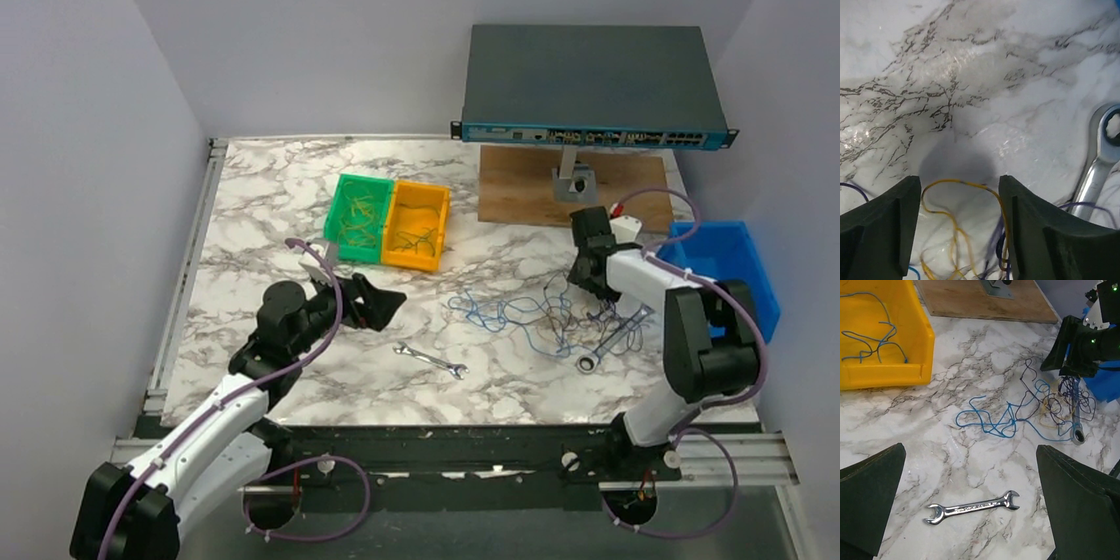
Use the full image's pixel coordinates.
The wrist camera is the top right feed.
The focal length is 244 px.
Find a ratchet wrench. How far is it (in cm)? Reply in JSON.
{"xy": [1104, 149], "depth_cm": 16.6}
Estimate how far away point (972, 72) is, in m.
0.152
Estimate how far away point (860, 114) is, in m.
0.148
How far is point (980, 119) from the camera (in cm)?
15.9
